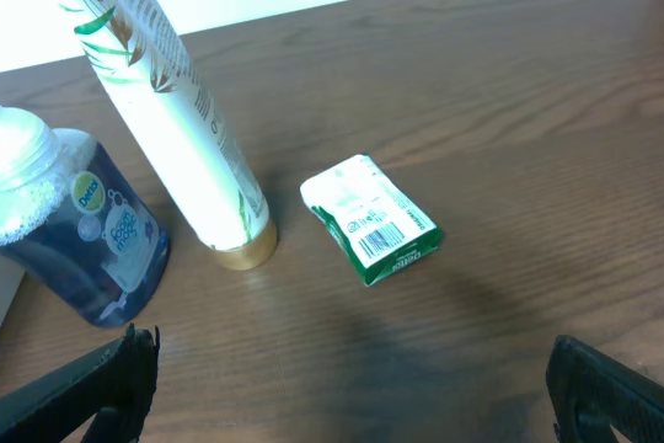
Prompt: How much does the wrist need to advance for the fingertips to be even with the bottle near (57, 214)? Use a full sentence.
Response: The forward distance from the fingertips along the gripper's axis to the bottle near (57, 214) is 108mm.

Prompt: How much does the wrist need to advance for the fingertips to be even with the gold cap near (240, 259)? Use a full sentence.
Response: The forward distance from the fingertips along the gripper's axis to the gold cap near (240, 259) is 152mm.

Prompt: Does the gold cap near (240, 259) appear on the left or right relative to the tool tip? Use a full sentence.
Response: The gold cap near (240, 259) is positioned to the gripper's left.

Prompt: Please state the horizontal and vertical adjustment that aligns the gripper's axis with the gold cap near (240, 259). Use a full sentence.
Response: Aligning the claw with the gold cap near (240, 259) in the gripper's frame takes 72mm left and 59mm down.

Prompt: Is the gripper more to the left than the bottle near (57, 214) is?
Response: No.

